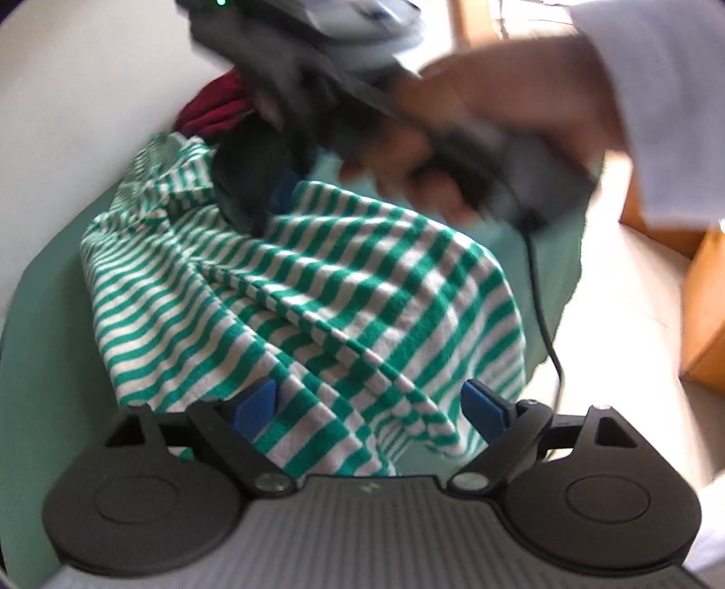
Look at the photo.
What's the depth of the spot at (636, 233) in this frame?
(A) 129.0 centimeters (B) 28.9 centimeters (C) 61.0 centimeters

A

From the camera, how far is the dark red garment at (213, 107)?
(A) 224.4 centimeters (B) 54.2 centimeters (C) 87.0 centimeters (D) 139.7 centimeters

B

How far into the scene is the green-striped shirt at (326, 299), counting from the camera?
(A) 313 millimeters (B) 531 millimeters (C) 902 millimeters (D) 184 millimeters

D

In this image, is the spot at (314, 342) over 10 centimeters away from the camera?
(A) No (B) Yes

B

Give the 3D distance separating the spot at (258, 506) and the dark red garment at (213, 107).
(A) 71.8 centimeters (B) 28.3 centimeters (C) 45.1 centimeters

A

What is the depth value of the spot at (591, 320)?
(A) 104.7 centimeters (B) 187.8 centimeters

A

